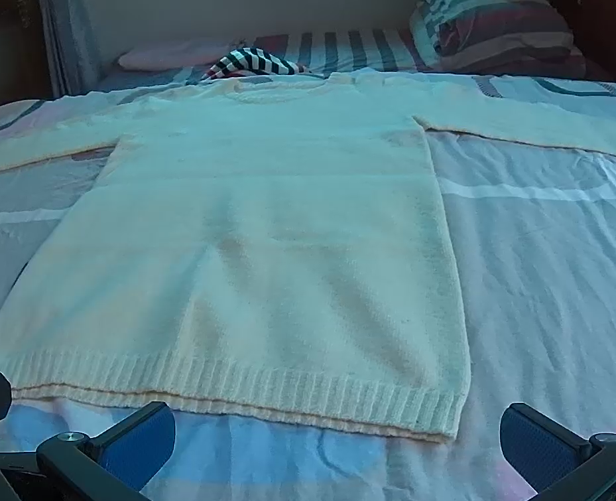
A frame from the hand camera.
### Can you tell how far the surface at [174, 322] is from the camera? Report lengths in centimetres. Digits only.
32.1

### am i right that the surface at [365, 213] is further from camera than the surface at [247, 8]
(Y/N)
N

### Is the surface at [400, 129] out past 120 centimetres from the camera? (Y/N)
N

